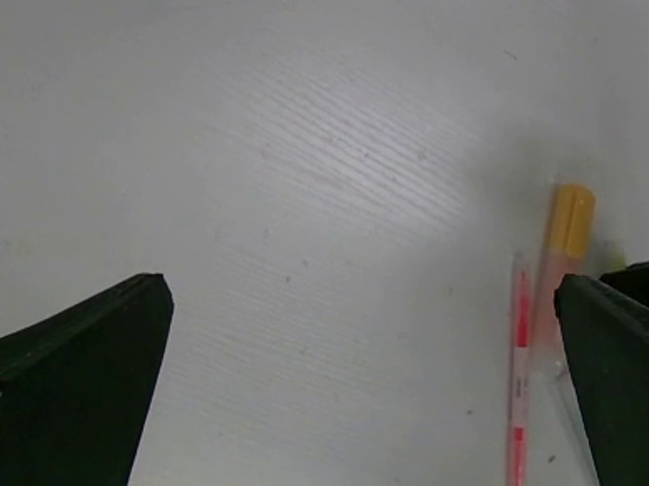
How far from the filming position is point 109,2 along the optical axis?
1.023 feet

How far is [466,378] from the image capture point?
380 millimetres

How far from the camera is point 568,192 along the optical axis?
0.389 meters

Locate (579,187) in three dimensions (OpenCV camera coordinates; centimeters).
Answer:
(15.7, -3.4, 38.7)

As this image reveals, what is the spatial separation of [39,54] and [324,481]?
0.254 m

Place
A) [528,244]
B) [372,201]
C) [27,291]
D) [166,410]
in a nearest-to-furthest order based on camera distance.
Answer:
[27,291], [166,410], [372,201], [528,244]

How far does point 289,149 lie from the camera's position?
1.121 feet

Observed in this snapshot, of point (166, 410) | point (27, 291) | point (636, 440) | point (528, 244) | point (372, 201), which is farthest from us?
point (528, 244)

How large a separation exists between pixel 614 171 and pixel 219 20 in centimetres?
26.4

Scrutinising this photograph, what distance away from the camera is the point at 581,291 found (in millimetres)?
133

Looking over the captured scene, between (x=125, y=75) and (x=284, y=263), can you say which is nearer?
(x=125, y=75)

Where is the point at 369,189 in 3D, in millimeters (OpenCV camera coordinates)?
(25, -29, 356)

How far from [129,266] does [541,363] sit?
0.804ft

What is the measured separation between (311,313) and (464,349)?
0.319ft

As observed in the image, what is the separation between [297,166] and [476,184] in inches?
4.28

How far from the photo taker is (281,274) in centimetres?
34.2

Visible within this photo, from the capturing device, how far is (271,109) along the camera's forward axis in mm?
338

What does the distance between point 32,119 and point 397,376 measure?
0.736ft

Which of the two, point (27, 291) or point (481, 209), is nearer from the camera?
point (27, 291)

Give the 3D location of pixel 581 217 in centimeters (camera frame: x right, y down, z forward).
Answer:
(15.8, -1.5, 38.7)

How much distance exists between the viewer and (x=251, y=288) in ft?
1.108

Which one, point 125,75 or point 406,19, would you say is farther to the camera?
point 406,19

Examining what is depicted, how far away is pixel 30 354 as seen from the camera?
10.1 cm
